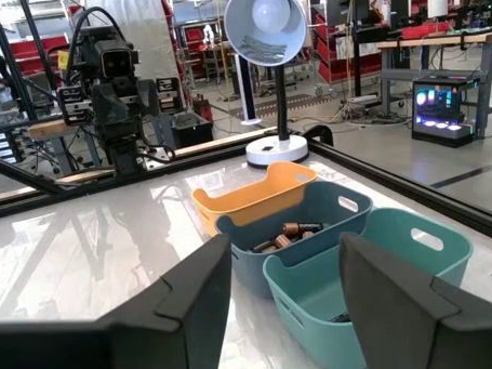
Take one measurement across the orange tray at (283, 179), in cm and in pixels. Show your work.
Physical span: about 15.4 cm
Edges: (201, 214), (316, 174)
Apparent span = sqrt((316 - 201)^2 + (214 - 174)^2) = 122 px
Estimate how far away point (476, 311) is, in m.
0.06
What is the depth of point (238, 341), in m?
0.30
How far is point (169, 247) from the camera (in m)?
0.48
